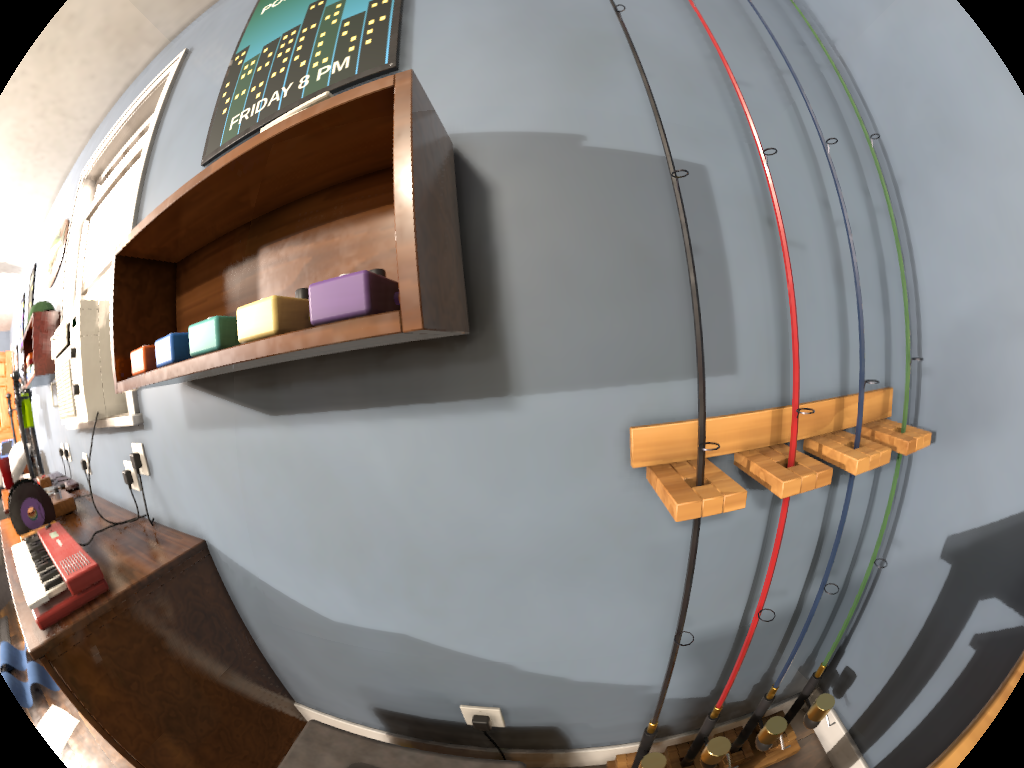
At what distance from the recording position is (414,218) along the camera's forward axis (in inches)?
9.83

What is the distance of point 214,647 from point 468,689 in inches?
23.69

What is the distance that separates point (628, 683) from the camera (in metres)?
0.463

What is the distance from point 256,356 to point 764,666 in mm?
1005

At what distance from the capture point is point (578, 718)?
0.488 m

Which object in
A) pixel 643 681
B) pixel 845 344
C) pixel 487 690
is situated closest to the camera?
pixel 845 344

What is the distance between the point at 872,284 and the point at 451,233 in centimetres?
64.6

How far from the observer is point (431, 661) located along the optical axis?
49.5 cm

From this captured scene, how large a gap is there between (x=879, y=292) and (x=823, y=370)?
7.97 inches

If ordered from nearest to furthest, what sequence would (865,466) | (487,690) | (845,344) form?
(865,466)
(845,344)
(487,690)

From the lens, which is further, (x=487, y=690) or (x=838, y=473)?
(x=487, y=690)

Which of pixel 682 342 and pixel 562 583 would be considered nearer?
pixel 682 342

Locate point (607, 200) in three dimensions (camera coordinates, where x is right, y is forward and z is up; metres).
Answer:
(0.116, 0.380, 0.223)

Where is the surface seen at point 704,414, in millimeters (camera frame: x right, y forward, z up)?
(191, 316, -30)

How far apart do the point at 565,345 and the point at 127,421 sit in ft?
3.319

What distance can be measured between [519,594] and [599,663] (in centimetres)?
22.0

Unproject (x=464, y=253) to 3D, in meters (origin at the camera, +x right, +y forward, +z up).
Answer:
(-0.057, 0.406, 0.158)

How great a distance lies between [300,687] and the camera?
1.885 feet

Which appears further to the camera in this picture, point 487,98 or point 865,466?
point 487,98

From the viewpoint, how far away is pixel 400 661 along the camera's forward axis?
19.84 inches

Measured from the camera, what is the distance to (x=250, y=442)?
18.72 inches

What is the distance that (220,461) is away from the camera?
492 mm

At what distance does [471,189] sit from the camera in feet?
1.295
